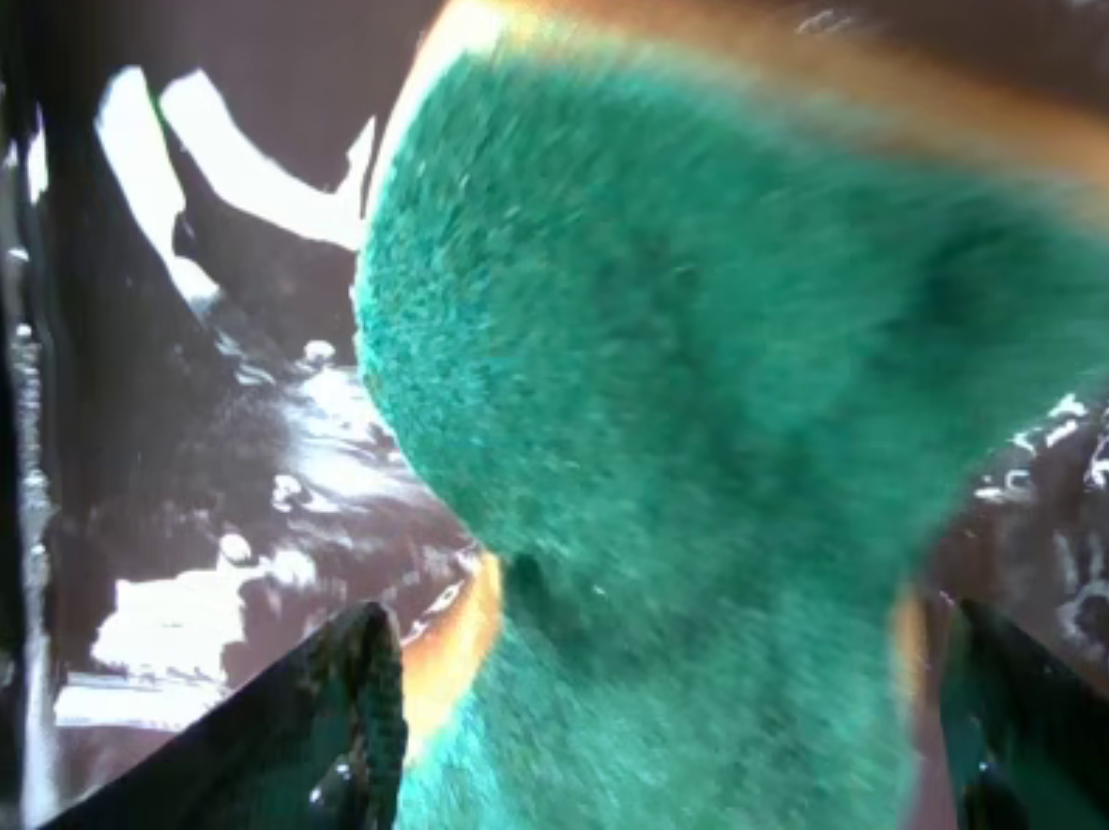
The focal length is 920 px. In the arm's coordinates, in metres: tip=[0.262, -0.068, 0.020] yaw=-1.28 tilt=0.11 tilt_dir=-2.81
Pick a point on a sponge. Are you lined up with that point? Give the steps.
Sponge: at (727, 353)
Spot straight below the gripper: (663, 632)
Error right in the picture ≈ 0.006 m
Error up in the picture ≈ 0.031 m
Picture right, in the arm's axes = (cos(yaw), sin(yaw)) = (cos(-1.28), sin(-1.28)) = (0.287, -0.958)
Picture up, in the arm's axes = (-sin(yaw), cos(yaw)) = (0.958, 0.287)
Move = error right × picture right + error up × picture up = 0.006 × (0.287, -0.958) + 0.031 × (0.958, 0.287) = (0.031, 0.003) m
Goal = tip + move = (0.262, -0.068) + (0.031, 0.003) = (0.293, -0.065) m
Length of the move = √(0.031² + 0.003²) = 0.031 m
Lined up (within 0.02 m)? 0.031 ≥ 0.02, so no
